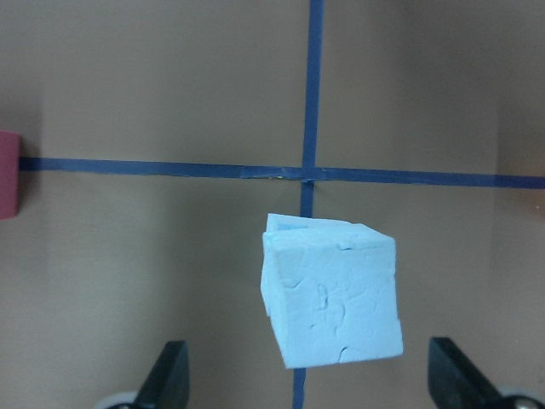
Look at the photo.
1. How far away from the viewer does pixel (167, 213) sit (centimeters)? Round it.
29cm
2. How far apart, point to point, are pixel (226, 178) and pixel (295, 89) (centimeters)? Round it.
8cm
3. Give the depth of pixel (231, 309) relative to the camera. Use centimeters. Round it.
30cm
4. Could you work out the distance between pixel (127, 150) and pixel (167, 213) (centimeters)? Round it.
5cm
5. Find the depth of pixel (295, 89). Use centimeters. Round it.
29cm
6. distance from camera to pixel (309, 21) (centimeters)? Round it.
29cm
7. Check whether the distance from the camera to pixel (226, 178) is below 58cm. Yes or no?
yes
8. Please report the distance between the lens and pixel (367, 53). Use centimeters. Round it.
29cm
